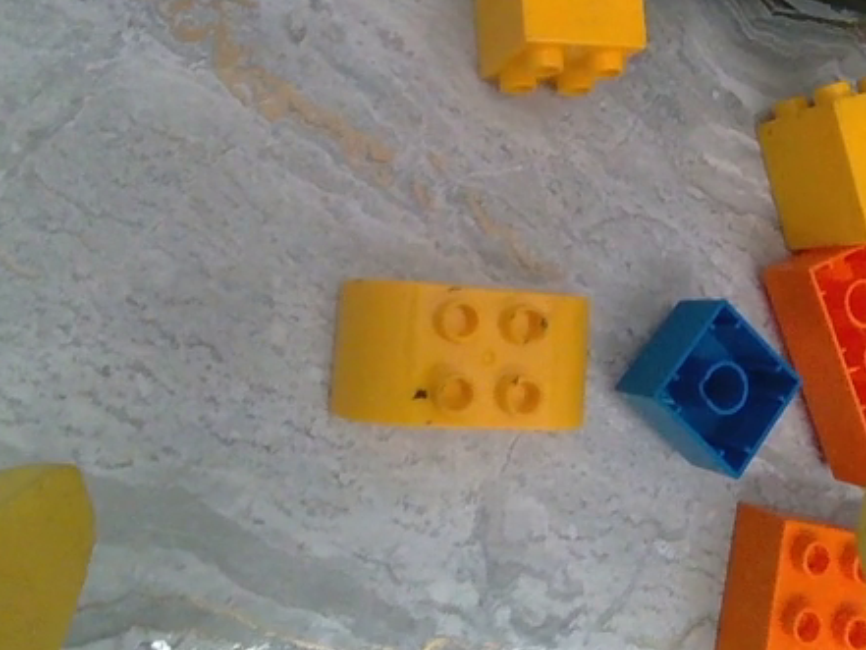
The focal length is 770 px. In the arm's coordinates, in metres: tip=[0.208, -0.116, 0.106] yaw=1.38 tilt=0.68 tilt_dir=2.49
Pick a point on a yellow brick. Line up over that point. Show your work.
Yellow brick: pixel (429, 354)
Where the gripper would land: (341, 426)
Offset right in the picture ≈ 0.016 m
Offset up in the picture ≈ 0.016 m
Picture right, in the arm's axes = (cos(yaw), sin(yaw)) = (cos(1.38), sin(1.38)) = (0.190, 0.982)
Picture up, in the arm's axes = (-sin(yaw), cos(yaw)) = (-0.982, 0.190)
Move = offset right × picture right + offset up × picture up = 0.016 × (0.190, 0.982) + 0.016 × (-0.982, 0.190) = (-0.013, 0.019) m
Target = tip + move = (0.208, -0.116) + (-0.013, 0.019) = (0.195, -0.097) m
Distance to move = √((-0.013)² + 0.019²) = 0.023 m
Already lined up (within 0.02 m)? 0.023 ≥ 0.02, so no
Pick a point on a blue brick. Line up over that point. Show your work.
Blue brick: pixel (709, 383)
Where the gripper would land: (341, 426)
Offset right in the picture ≈ 0.092 m
Offset up in the picture ≈ 0.009 m
Picture right, in the arm's axes = (cos(yaw), sin(yaw)) = (cos(1.38), sin(1.38)) = (0.190, 0.982)
Picture up, in the arm's axes = (-sin(yaw), cos(yaw)) = (-0.982, 0.190)
Move = offset right × picture right + offset up × picture up = 0.092 × (0.190, 0.982) + 0.009 × (-0.982, 0.190) = (0.009, 0.092) m
Target = tip + move = (0.208, -0.116) + (0.009, 0.092) = (0.217, -0.024) m
Distance to move = √(0.009² + 0.092²) = 0.092 m
Already lined up (within 0.02 m)? 0.092 ≥ 0.02, so no
